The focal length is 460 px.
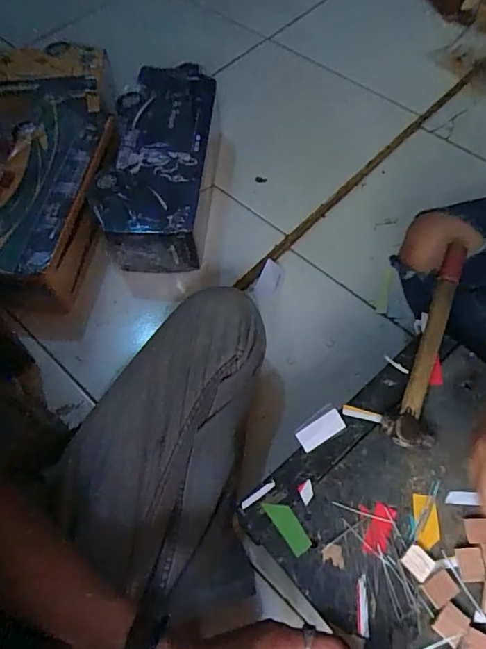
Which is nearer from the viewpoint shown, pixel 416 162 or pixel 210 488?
pixel 210 488

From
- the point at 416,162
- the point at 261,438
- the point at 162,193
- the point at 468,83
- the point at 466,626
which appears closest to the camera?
the point at 466,626

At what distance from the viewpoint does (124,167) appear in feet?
2.28

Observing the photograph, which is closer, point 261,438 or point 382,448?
point 382,448

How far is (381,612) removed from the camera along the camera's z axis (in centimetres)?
36.5

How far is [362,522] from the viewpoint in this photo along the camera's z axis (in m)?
0.40

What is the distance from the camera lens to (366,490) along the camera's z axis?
1.347 feet

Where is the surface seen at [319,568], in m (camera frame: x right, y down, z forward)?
(0.064, 0.203, 0.381)

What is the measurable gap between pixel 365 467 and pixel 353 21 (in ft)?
3.84

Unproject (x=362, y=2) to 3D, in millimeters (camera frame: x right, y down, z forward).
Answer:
(300, -810, 1151)

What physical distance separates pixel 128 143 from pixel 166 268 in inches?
7.97

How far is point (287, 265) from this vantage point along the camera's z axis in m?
0.76

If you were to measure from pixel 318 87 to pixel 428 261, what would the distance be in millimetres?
562

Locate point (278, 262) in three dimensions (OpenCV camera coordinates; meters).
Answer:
(0.058, -0.102, 0.754)

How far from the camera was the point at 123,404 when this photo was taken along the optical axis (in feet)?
1.73

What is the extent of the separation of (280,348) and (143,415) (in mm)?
256

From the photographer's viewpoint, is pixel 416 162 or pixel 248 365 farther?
pixel 416 162

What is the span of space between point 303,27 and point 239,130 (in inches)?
17.74

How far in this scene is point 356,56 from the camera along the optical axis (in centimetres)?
120.2

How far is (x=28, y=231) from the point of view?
0.65 m

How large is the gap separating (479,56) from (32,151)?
870 mm

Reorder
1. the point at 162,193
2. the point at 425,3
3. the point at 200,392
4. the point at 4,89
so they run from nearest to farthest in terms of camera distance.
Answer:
the point at 200,392 → the point at 162,193 → the point at 4,89 → the point at 425,3

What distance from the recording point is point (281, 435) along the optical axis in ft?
2.04
